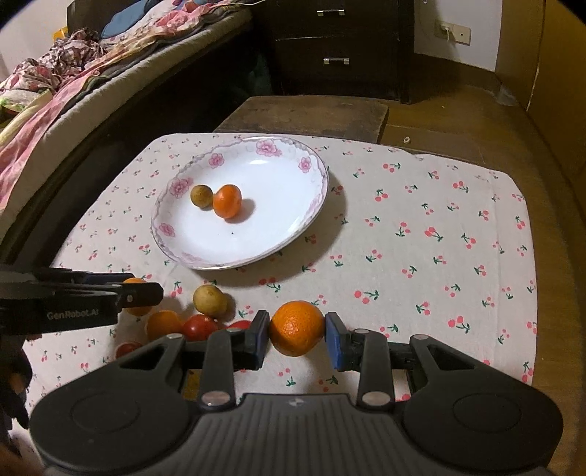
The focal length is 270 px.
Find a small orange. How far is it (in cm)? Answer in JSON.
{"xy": [297, 324], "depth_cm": 13.3}
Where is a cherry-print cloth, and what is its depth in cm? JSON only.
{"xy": [414, 243], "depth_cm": 23.5}
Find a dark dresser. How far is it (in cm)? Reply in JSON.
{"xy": [326, 47], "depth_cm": 77.3}
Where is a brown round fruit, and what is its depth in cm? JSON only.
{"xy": [202, 195], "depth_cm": 28.2}
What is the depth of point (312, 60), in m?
0.83
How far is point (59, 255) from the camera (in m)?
0.31
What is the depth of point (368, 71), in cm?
81.2
